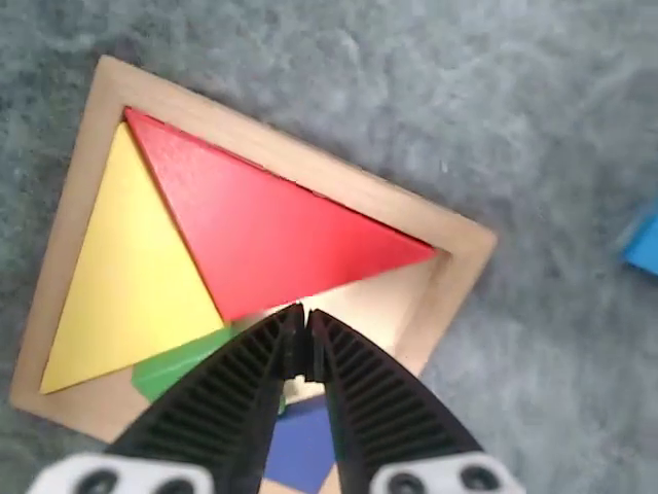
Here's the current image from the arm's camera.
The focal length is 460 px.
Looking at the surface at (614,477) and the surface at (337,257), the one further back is the surface at (614,477).
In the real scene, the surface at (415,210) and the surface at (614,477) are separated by 5 inches, point to point.
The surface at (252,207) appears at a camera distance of 5 inches.
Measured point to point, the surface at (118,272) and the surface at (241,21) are 3 inches apart.
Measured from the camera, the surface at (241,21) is 5 inches away.
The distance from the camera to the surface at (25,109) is 5 inches.
